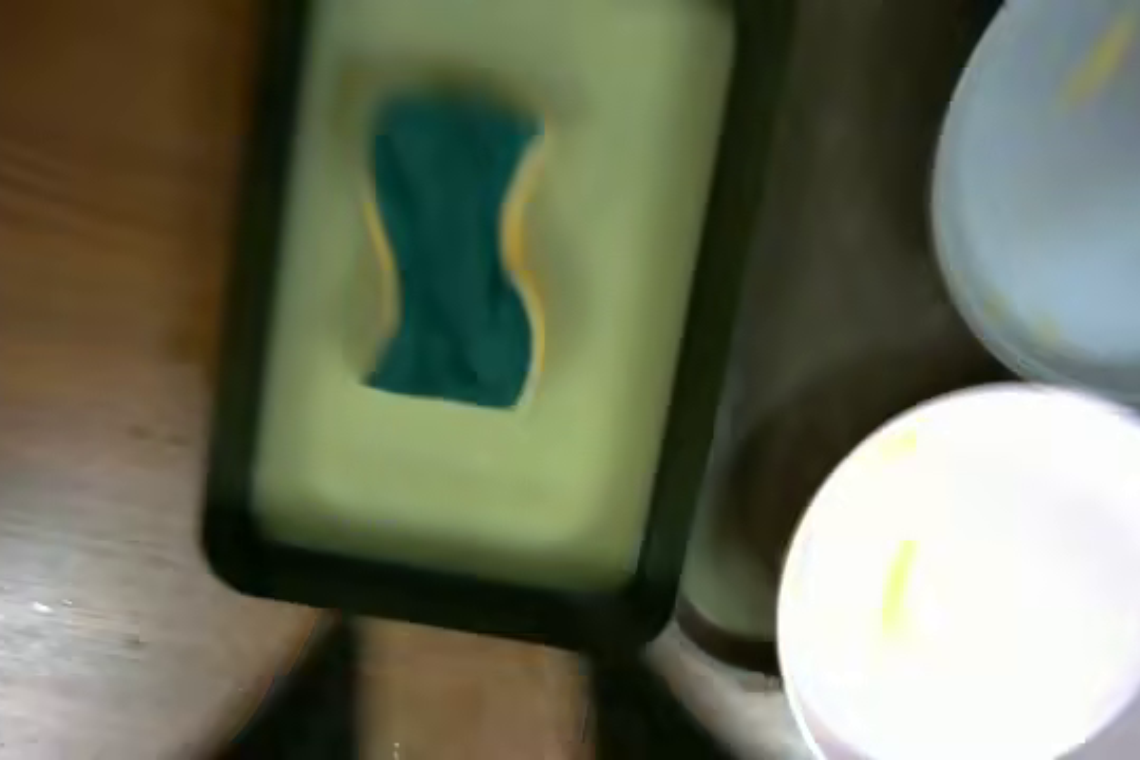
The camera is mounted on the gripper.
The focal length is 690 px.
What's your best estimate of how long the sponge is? about 11.3cm
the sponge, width about 5.8cm
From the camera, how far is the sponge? about 25.6cm
